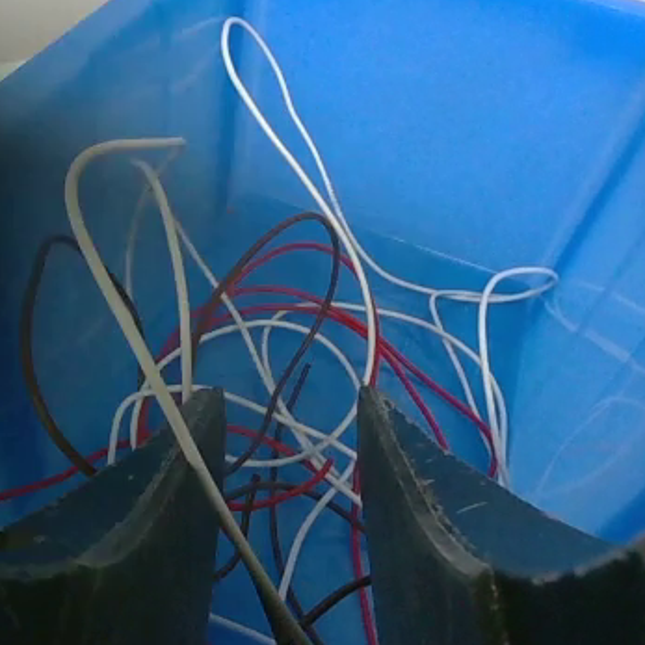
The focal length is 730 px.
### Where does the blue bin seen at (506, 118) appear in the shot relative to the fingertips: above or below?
In the shot, the blue bin seen at (506, 118) is above the fingertips.

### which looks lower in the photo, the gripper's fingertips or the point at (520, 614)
In the photo, the point at (520, 614) appears lower than the gripper's fingertips.

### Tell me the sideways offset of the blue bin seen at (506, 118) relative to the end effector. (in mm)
Roughly 74 mm right.

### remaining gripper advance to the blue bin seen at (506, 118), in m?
Something like 0.131 m.

